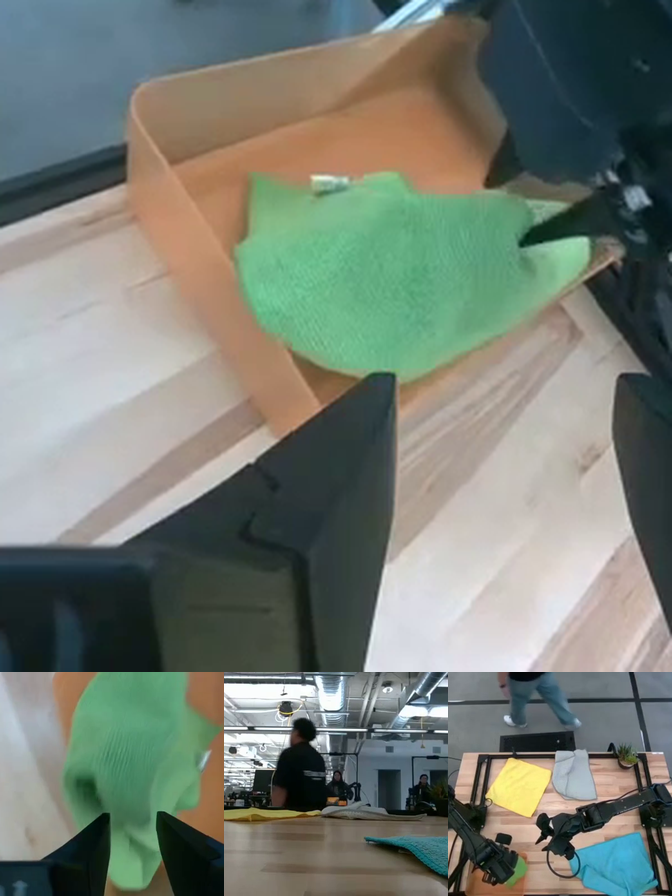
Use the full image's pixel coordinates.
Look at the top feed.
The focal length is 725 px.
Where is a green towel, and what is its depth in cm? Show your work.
Position in the image: (380, 271)
Edge pixels: (233, 251), (550, 302)
Size in pixels = sqrt((550 - 233)^2 + (302 - 251)^2) = 321 px
True size ≈ 14.1 cm
Distance from the camera = focal length * true size / size in pixels = 725 * 14.1 / 321 = 31.8 cm
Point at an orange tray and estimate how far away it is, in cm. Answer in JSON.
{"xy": [204, 123], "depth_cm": 37.5}
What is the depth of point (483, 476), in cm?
40.1
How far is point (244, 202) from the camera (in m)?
0.400
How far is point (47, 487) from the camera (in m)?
0.293
